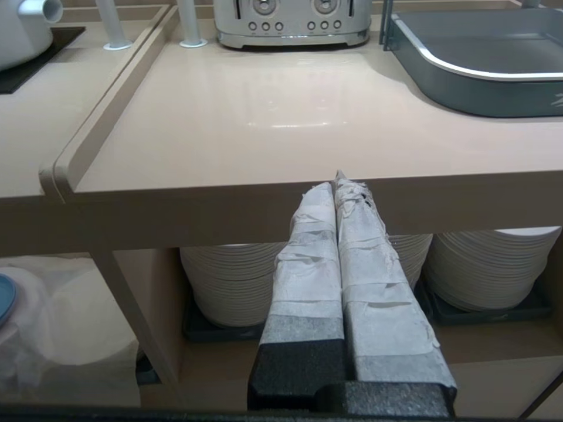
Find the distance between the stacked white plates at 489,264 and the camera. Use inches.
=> 26.9 in
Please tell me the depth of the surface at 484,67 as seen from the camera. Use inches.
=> 24.4 in
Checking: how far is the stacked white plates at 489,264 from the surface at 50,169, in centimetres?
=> 70.6 cm
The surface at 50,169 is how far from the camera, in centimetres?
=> 40.0 cm
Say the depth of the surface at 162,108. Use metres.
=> 0.550 m
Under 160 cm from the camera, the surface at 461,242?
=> yes
